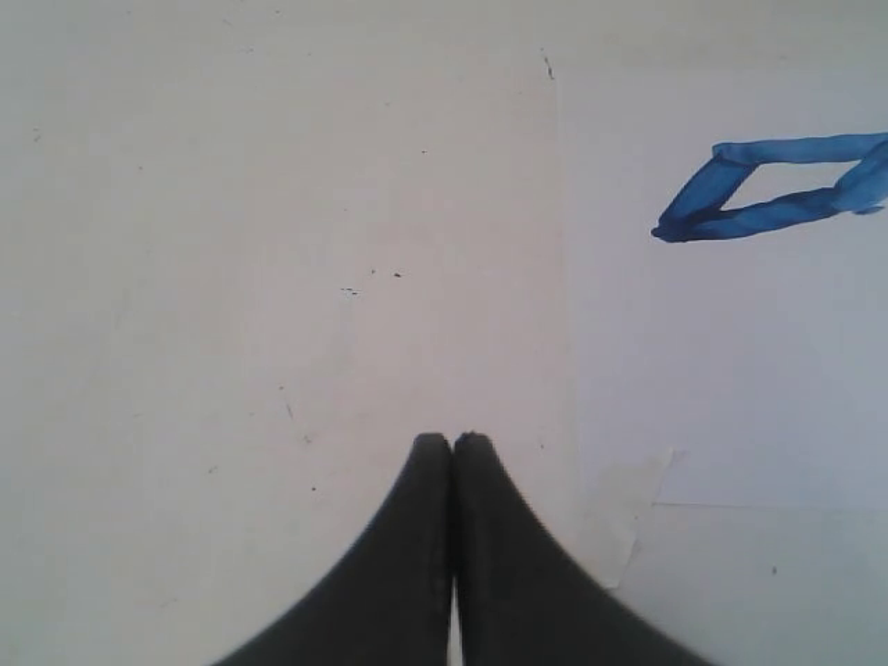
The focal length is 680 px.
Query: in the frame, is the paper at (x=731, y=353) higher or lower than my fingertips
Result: Higher
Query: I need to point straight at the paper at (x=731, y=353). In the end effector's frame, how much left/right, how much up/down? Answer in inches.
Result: Right: 4.6 in; down: 1.9 in
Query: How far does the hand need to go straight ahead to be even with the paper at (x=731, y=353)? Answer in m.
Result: Approx. 0.157 m
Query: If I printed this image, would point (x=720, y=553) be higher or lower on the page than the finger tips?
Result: Lower
